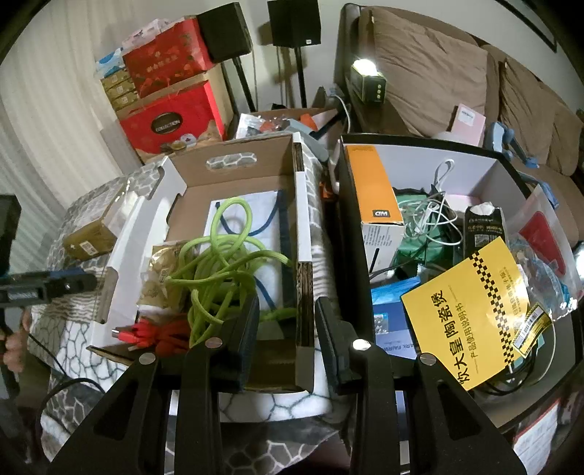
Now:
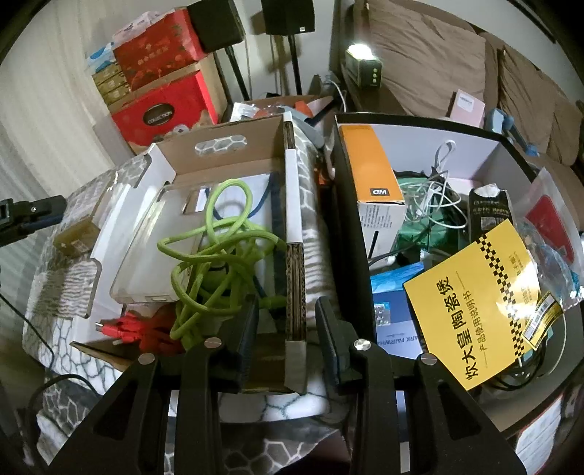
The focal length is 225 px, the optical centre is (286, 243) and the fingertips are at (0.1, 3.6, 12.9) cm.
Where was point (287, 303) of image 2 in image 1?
[296, 314]
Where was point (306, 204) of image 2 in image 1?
[313, 221]
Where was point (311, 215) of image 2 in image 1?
[317, 231]
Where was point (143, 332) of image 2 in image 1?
[158, 338]
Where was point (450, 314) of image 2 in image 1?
[443, 324]
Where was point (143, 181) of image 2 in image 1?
[157, 193]
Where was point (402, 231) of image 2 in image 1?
[401, 247]
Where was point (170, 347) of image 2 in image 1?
[183, 352]
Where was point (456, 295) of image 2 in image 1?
[449, 307]
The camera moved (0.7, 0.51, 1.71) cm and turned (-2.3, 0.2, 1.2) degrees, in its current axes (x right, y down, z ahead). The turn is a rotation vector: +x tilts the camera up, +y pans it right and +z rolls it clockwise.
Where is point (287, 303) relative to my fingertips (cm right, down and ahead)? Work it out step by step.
Match in image 1: (296, 314)
Lens distortion: too large to triangulate
Depth: about 10.7 cm
Right of the camera = (x - centre x) * depth / focal length = (287 - 286) * 10.7 / 225 = 0.0 cm
Down from the camera = (y - centre y) * depth / focal length = (303 - 243) * 10.7 / 225 = 2.9 cm
From the fingertips = (right, down, depth) - fingertips = (0.0, 2.9, 10.7) - (0.1, 3.6, 12.9) = (-0.1, -0.7, -2.2) cm
Between the fingers? maybe
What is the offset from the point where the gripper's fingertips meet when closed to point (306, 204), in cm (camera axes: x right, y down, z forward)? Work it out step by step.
Match in image 1: (313, 221)
Lens distortion: small
Without the rotation = (313, 221) rotated by (2.3, -0.2, -1.2) degrees = (312, 211)
Parallax in y = 211 - 204 = 7 px, too small to triangulate
Depth: about 22.5 cm
Right of the camera = (x - centre x) * depth / focal length = (306 - 286) * 22.5 / 225 = 2.0 cm
Down from the camera = (y - centre y) * depth / focal length = (204 - 243) * 22.5 / 225 = -3.9 cm
From the fingertips = (right, down, depth) - fingertips = (2.0, -3.9, 22.5) - (0.1, 3.6, 12.9) = (1.9, -7.5, 9.6) cm
Between the fingers? no
